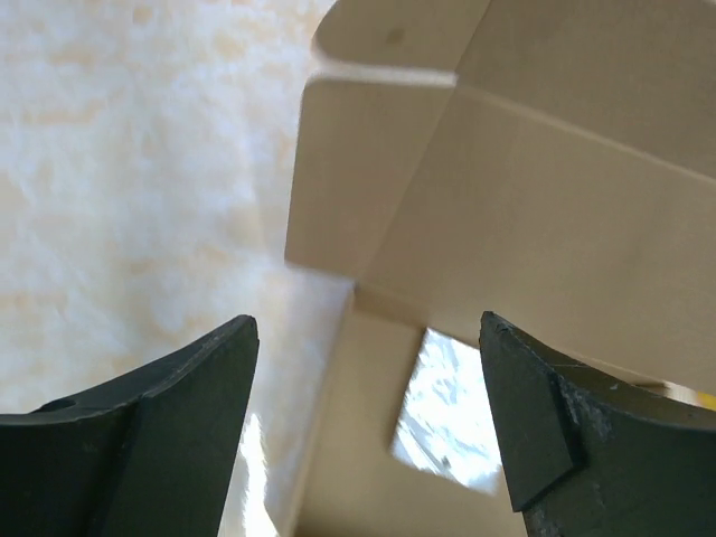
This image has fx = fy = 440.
[request] Tell me how far into the scene the spot at (319, 434) sits, measured from the camera. Tell me briefly.
[reply] Roughly 0.349 m from the viewpoint.
[request] How far apart, point to point, are the spot at (406, 137) and the spot at (354, 350)? Tell me briefly.
[reply] Around 0.223 m.
[request] What depth does the camera see the spot at (656, 321) at? Tell me briefly.
[reply] Maybe 0.278 m.
[request] Estimate how far the spot at (403, 154) lies from the spot at (369, 178) in the physical scene. Answer in a sentence.
[reply] That's roughly 0.024 m.
[request] What depth would a depth sensor at the camera report for the spot at (403, 154)? Tell me briefly.
[reply] About 0.199 m from the camera.
[request] What's the distance from my viewpoint to the spot at (369, 178)? Tell me briefly.
[reply] Approximately 0.215 m.
[request] Estimate the distance between the camera and the spot at (406, 137). Tell me briefly.
[reply] Maybe 0.189 m.
